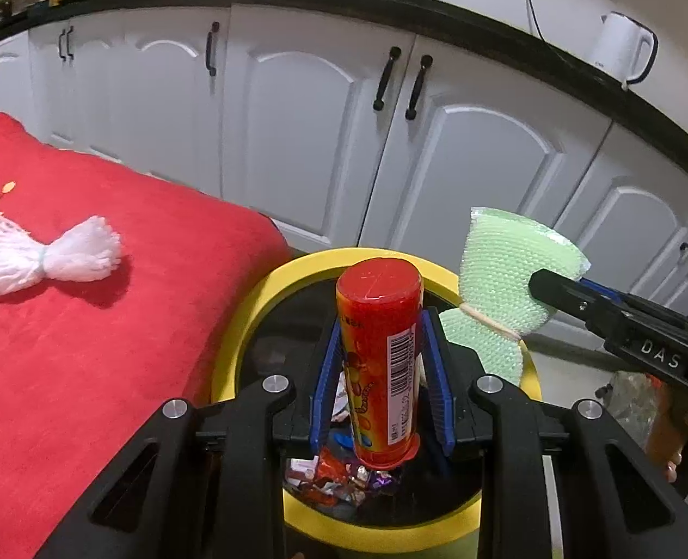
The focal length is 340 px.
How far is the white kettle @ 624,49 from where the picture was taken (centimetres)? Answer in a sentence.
I'd estimate 48.8 centimeters.
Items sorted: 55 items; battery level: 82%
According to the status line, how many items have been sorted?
A total of 55 items have been sorted.
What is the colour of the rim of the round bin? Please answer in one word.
Yellow
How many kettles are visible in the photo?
There is one kettle visible.
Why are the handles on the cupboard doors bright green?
The handles are black, not green.
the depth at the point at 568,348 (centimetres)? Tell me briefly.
About 86.4 centimeters.
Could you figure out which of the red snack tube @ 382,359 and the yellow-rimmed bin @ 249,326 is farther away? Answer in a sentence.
My answer is the yellow-rimmed bin.
